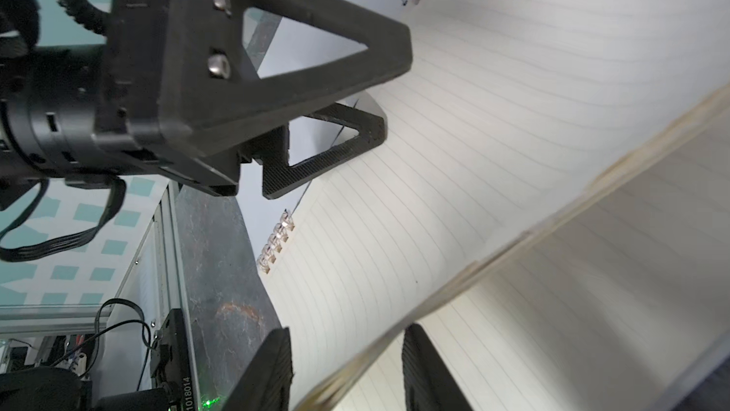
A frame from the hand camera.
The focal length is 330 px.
am I lined up on the lined page @ (569, 344) to within 5 cm
Reply YES or NO.
=> NO
Looking at the image, does the notebook @ (592, 35) sit to the right of the end effector? Reply YES or NO.
=> YES
which way in the cam pic up or down so the jaws face the notebook @ (592, 35)
=> up
What advance is still needed to bring the fingertips level with the notebook @ (592, 35)?
=> ~7.4 cm
Please estimate how far the lined page @ (569, 344) lies ahead of the gripper tips along its pointing axis.
=> ~1.4 cm
